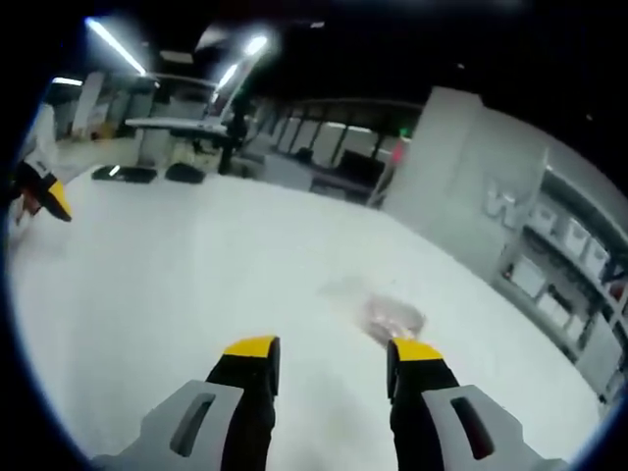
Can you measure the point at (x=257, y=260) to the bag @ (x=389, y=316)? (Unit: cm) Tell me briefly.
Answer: About 17 centimetres.
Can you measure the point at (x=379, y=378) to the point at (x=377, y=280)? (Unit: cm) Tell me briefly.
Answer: About 18 centimetres.
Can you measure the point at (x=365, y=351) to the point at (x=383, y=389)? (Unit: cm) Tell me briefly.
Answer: About 4 centimetres.
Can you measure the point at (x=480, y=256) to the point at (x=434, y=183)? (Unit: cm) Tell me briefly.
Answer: About 104 centimetres.
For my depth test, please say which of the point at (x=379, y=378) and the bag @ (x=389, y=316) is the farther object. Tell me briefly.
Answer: Farther: the bag @ (x=389, y=316)
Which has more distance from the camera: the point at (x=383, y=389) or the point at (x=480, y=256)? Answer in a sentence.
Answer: The point at (x=480, y=256) is further.
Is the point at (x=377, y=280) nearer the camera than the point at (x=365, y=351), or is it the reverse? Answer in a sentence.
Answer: Pretty sure it's the point at (x=365, y=351).
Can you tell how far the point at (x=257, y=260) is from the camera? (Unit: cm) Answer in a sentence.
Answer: It's about 24 centimetres away.
